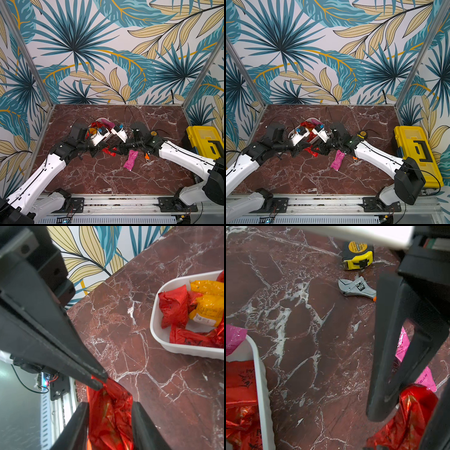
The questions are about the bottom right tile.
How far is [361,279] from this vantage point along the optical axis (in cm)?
43.2

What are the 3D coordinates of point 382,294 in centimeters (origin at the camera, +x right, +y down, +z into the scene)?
(2.5, -2.3, 11.2)

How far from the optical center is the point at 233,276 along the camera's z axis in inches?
18.57

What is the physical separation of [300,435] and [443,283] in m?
0.296

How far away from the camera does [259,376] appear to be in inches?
11.53

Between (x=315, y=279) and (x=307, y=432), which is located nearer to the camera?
(x=307, y=432)

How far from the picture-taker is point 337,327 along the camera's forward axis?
39.6cm

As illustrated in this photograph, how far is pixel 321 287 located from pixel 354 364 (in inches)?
7.06

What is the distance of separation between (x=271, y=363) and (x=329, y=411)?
127 millimetres

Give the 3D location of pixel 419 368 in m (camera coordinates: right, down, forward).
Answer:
(0.056, 0.020, 0.132)

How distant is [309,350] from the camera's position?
0.379m

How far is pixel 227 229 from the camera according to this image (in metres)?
0.545

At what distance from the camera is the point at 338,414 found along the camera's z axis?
1.062ft

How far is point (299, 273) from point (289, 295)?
58 mm

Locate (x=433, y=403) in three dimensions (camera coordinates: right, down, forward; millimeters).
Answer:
(58, 37, 116)

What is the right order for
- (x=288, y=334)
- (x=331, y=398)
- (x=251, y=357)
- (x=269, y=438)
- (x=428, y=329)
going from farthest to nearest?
1. (x=288, y=334)
2. (x=251, y=357)
3. (x=331, y=398)
4. (x=269, y=438)
5. (x=428, y=329)

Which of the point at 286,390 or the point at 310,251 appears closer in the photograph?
the point at 286,390

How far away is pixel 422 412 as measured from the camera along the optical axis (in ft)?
0.371

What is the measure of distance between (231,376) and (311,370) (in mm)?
112

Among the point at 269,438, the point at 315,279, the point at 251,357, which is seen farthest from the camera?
the point at 315,279

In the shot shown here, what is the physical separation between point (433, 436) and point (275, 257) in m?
0.492

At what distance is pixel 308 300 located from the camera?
0.431 m

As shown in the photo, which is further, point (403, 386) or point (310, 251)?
point (310, 251)
